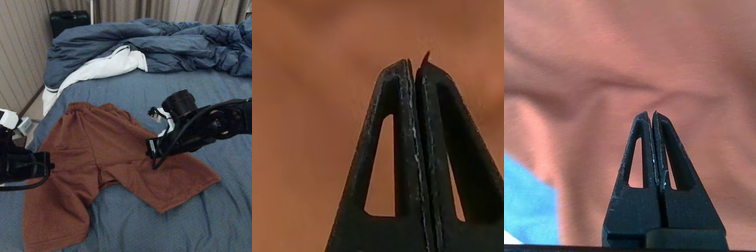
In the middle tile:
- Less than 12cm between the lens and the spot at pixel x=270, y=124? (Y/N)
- N
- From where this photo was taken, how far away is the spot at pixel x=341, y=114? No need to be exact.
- approximately 23cm
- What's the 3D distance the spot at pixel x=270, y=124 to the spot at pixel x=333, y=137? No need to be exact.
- approximately 3cm
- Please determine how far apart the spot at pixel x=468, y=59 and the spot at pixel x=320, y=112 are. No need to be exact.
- approximately 8cm
